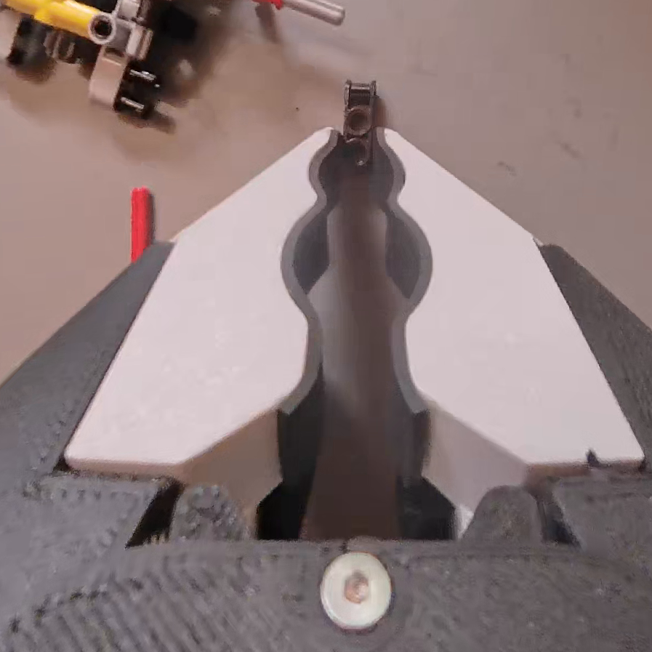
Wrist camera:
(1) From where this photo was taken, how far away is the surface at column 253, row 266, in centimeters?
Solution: 9 cm
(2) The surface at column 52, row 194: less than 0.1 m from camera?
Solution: No
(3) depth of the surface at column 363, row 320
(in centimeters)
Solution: 16 cm
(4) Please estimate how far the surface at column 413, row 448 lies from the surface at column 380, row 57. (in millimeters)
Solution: 109 mm
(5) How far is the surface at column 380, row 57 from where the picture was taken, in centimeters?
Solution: 15 cm
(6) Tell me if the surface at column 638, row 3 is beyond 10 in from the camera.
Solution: No
